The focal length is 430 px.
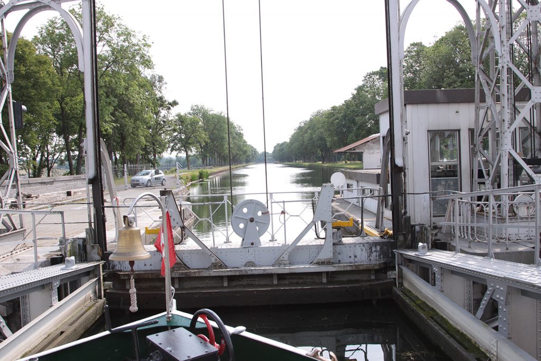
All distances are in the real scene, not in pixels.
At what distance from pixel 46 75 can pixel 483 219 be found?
2559 centimetres

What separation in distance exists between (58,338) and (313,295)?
469 centimetres

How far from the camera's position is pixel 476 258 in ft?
22.1

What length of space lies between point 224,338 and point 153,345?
49.3 inches

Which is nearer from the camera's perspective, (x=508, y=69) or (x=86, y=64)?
(x=86, y=64)

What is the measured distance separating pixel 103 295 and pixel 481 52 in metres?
10.5

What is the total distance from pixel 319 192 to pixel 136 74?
33.5 meters

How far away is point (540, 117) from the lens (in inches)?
412

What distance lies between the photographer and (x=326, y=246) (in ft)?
28.8

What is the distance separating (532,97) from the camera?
9.13 metres

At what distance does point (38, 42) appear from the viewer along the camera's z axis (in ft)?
109

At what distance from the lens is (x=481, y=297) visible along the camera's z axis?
741cm

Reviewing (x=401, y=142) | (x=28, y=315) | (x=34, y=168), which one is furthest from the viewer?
(x=34, y=168)

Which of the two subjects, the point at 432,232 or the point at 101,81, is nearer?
the point at 432,232

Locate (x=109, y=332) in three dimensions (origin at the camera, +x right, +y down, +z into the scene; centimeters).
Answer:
(-181, 171, 486)

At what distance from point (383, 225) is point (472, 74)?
3076 cm

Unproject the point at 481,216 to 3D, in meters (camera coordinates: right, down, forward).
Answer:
(5.07, 0.88, 10.40)

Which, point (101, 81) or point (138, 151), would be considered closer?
point (101, 81)

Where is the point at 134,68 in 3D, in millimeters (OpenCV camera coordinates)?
(-11996, -9877, 38156)

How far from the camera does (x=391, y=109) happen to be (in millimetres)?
8812

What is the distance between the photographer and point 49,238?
28.6 ft

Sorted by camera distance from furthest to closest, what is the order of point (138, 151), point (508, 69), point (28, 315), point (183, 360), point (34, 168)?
point (138, 151) → point (34, 168) → point (508, 69) → point (28, 315) → point (183, 360)

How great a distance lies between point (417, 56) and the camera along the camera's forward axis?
156 feet
